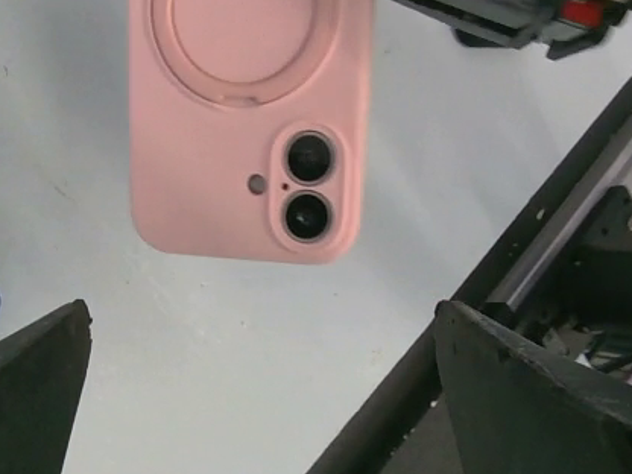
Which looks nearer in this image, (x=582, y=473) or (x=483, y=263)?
(x=582, y=473)

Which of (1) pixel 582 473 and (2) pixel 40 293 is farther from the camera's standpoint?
(2) pixel 40 293

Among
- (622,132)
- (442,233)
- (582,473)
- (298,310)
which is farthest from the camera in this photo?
(622,132)

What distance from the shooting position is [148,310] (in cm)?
31.4

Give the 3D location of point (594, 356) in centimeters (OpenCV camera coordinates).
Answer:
(22.8, 9.8, 50.2)

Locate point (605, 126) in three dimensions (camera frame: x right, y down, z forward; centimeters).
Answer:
(25.4, -9.7, 54.4)

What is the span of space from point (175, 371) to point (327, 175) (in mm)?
189

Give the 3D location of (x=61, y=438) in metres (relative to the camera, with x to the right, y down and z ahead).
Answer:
(-0.055, 0.044, 0.124)

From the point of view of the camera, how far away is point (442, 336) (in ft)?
0.48

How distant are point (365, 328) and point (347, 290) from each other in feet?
0.10

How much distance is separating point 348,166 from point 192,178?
0.05 meters

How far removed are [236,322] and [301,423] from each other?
78 mm

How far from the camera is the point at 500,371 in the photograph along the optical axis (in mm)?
110

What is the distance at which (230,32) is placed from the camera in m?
0.17

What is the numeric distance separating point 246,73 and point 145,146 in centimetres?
3.9

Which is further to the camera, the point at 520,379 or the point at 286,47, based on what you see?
the point at 286,47

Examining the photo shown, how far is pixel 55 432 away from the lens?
0.12m

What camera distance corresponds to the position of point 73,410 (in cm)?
13.3

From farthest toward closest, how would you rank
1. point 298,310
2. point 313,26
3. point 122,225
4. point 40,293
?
point 298,310
point 122,225
point 40,293
point 313,26

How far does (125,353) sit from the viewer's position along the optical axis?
30.6 centimetres

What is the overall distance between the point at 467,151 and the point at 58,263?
0.30m

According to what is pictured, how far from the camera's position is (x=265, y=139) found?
0.18 m

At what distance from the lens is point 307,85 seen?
0.566 feet
